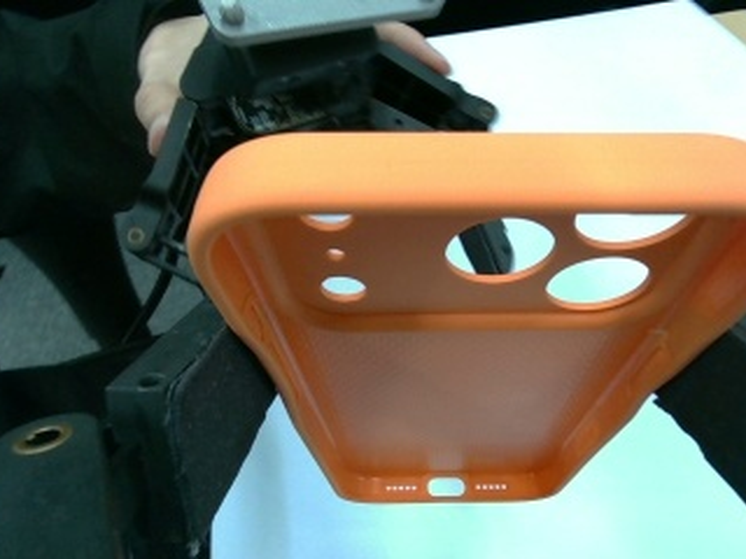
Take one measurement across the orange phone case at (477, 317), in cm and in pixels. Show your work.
True size ≈ 7.0 cm
Endpoints: (224, 317), (737, 317)
Apparent size = 737 - 224 = 513 px
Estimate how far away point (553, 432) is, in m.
0.135
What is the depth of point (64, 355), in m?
1.023
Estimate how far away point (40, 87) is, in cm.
23.8
